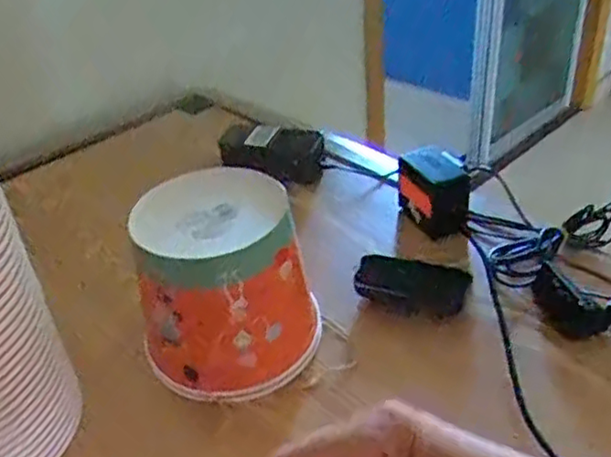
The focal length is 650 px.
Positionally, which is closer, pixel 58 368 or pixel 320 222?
pixel 58 368

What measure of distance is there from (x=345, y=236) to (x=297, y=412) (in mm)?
246

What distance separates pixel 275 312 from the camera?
523 millimetres

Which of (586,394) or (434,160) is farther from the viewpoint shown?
(434,160)

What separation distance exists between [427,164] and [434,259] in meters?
0.144

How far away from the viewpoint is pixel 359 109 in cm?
170.2

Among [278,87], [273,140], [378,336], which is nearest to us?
[378,336]

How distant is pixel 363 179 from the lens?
812mm

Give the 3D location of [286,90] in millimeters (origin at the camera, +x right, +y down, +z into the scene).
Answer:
(-34, -252, 1179)

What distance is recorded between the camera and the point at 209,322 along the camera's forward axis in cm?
50.9

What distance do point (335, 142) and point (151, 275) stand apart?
498 mm

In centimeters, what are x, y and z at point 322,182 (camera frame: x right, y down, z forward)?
(2.1, -5.8, 80.9)

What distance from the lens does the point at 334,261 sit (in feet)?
2.331

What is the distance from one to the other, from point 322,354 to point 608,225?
368 millimetres

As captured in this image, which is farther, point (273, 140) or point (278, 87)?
point (278, 87)

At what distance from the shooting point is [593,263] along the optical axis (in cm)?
68.0

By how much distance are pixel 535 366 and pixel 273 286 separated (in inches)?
9.13

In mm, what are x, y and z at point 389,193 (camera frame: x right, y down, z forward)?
(102, -43, 788)

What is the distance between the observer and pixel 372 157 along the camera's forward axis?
0.940 meters

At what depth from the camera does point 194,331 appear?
51.7 cm

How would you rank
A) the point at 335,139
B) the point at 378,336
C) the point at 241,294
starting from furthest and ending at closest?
1. the point at 335,139
2. the point at 378,336
3. the point at 241,294

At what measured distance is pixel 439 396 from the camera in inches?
22.00

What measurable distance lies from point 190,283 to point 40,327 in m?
0.128
